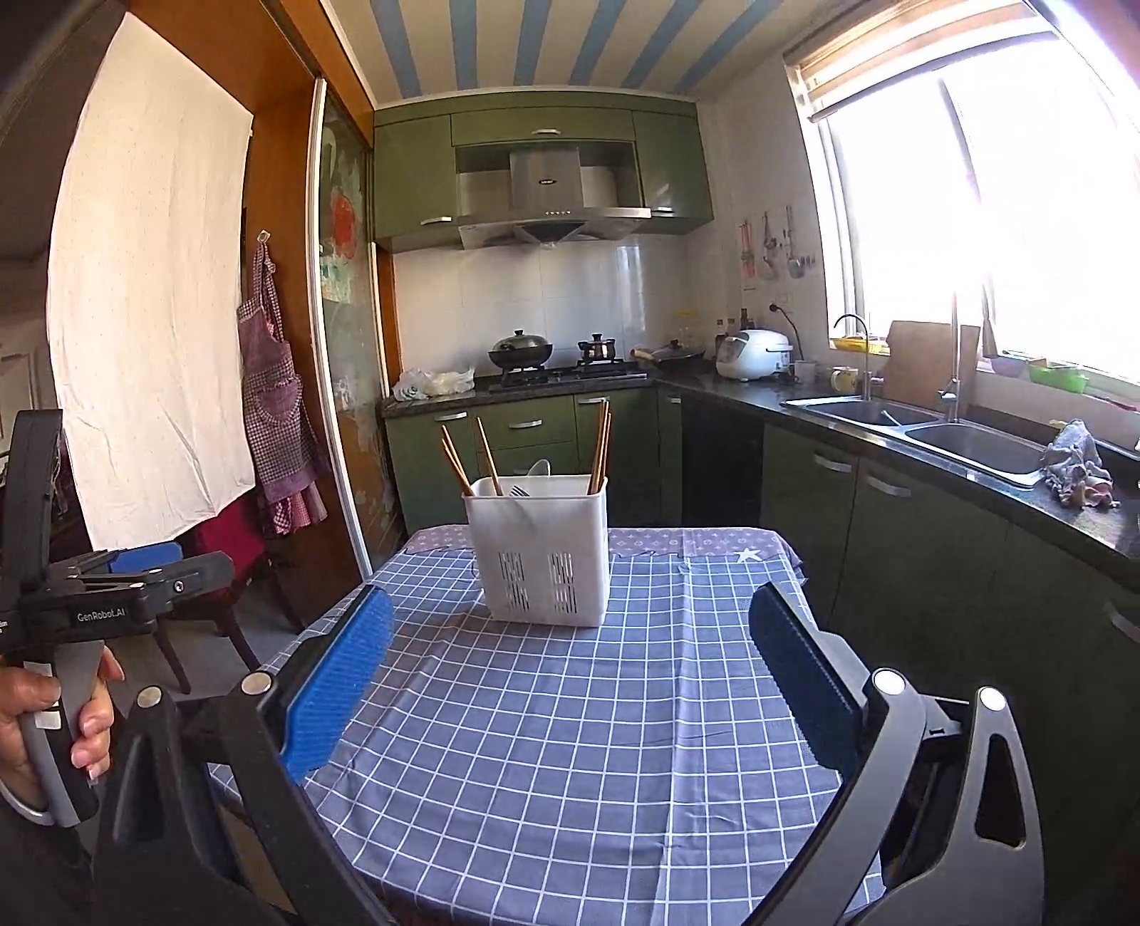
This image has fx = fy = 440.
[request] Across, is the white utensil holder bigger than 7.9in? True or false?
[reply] false
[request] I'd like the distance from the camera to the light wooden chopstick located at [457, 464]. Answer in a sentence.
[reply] Its depth is about 16.8in.
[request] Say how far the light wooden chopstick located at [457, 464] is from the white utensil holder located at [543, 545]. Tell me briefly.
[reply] roughly 4.6in
